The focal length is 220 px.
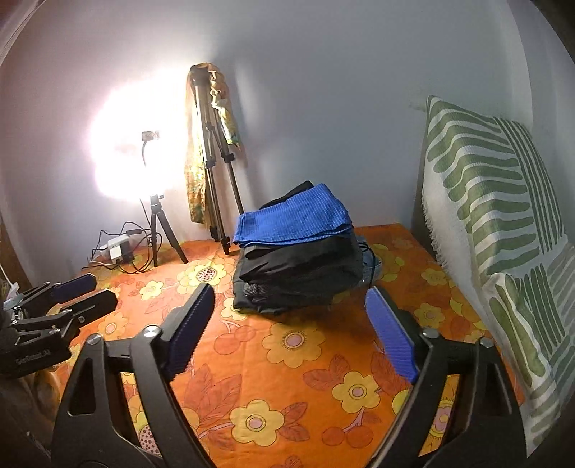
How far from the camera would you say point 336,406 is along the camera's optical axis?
225 mm

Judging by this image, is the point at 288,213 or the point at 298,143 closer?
the point at 288,213

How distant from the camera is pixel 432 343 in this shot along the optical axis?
62 mm

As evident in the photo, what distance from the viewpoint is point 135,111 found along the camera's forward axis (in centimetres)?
47.1

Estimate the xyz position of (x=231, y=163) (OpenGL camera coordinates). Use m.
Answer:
(-0.159, 0.178, -0.584)

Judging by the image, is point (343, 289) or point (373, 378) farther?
point (343, 289)

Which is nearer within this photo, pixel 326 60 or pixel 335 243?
pixel 335 243

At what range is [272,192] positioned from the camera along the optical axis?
0.63 metres

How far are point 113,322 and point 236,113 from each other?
2.024 feet

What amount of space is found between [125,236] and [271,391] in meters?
0.69

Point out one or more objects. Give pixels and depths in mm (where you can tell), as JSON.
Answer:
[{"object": "green striped cushion", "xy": [496, 223]}, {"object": "orange flowered bedsheet", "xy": [280, 378], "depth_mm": 277}, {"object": "folded blue garment", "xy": [293, 216], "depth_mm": 439}]

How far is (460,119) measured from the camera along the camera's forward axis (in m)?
0.41

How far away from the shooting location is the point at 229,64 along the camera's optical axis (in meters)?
0.45

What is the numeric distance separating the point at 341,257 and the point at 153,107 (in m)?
0.62

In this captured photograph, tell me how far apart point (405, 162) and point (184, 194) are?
678mm

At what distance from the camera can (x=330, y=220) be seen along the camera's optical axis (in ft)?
1.29

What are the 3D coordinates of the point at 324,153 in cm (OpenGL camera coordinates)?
(9.9, 20.3, -57.9)

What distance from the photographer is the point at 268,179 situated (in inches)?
24.00
